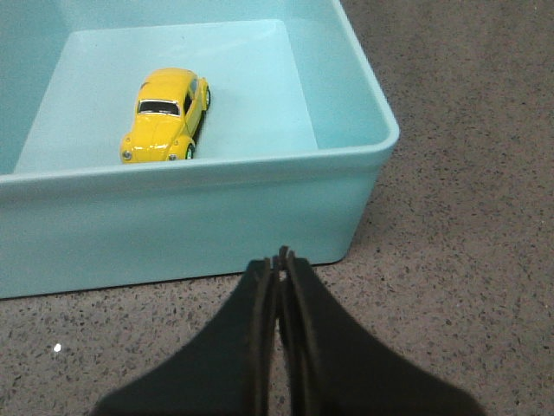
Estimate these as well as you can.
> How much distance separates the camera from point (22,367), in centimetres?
about 21.7 cm
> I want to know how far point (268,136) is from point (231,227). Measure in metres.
about 0.138 m
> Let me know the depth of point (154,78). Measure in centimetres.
about 31.0 cm
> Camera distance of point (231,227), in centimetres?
about 20.8 cm
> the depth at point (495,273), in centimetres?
about 25.1 cm
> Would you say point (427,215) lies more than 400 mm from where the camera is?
nope
